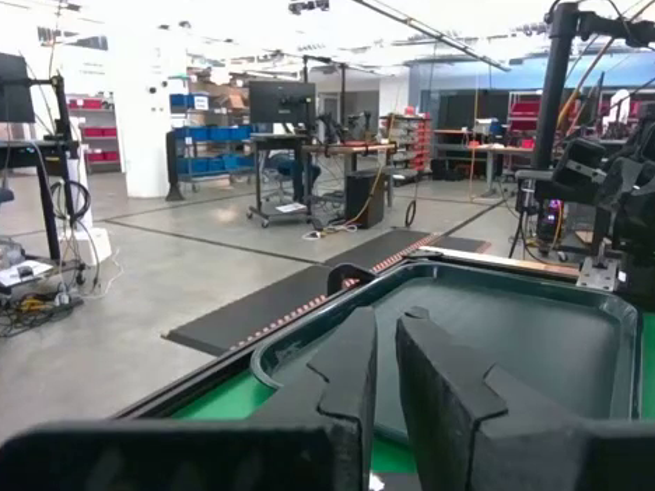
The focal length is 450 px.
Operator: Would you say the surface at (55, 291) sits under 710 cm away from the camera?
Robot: Yes.
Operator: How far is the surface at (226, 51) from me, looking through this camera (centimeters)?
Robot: 627.3 cm.
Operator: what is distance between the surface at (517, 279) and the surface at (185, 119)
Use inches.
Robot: 237.7 in.
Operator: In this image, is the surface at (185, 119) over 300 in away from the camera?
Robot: No.
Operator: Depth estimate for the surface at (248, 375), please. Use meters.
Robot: 0.478 m.
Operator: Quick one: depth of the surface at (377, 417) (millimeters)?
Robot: 414 mm.
